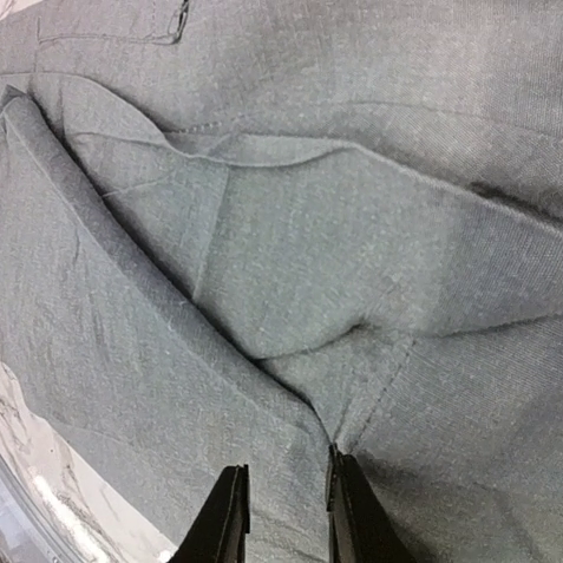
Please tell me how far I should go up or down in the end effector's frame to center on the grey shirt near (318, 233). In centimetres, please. 5.4 cm up
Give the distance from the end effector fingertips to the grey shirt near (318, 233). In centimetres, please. 6.4 cm
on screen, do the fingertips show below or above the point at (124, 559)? above
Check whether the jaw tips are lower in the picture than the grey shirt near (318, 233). yes
